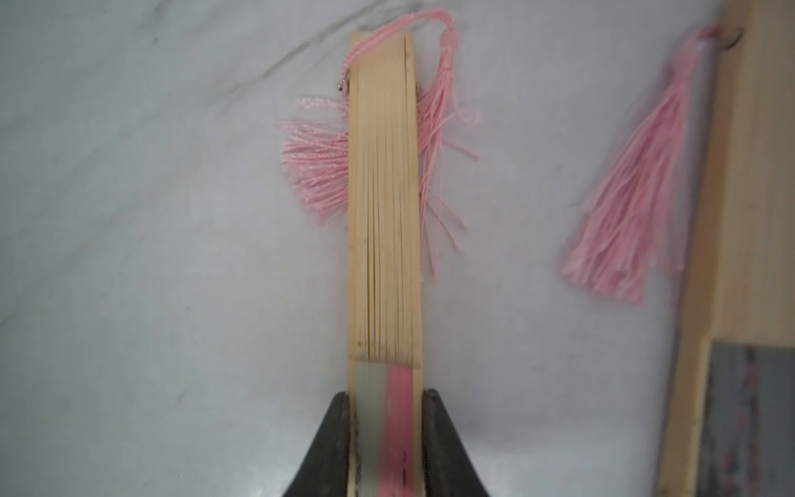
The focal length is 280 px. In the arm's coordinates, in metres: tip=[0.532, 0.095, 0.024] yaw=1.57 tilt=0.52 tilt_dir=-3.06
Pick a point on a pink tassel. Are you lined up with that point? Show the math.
Pink tassel: at (323, 170)
Spot straight below the gripper: (390, 406)
Offset right in the picture ≈ -0.025 m
Offset up in the picture ≈ 0.076 m
Picture right, in the arm's axes = (cos(yaw), sin(yaw)) = (cos(1.57), sin(1.57)) = (0.001, 1.000)
Picture up, in the arm's axes = (-sin(yaw), cos(yaw)) = (-1.000, 0.001)
Move = offset right · picture right + offset up · picture up = -0.025 · (0.001, 1.000) + 0.076 · (-1.000, 0.001) = (-0.076, -0.025) m
Target = tip + move = (0.532, 0.095) + (-0.076, -0.025) = (0.456, 0.070) m
Length of the move = √((-0.076)² + (-0.025)²) = 0.080 m
Lined up (within 0.02 m)? 0.080 ≥ 0.02, so no
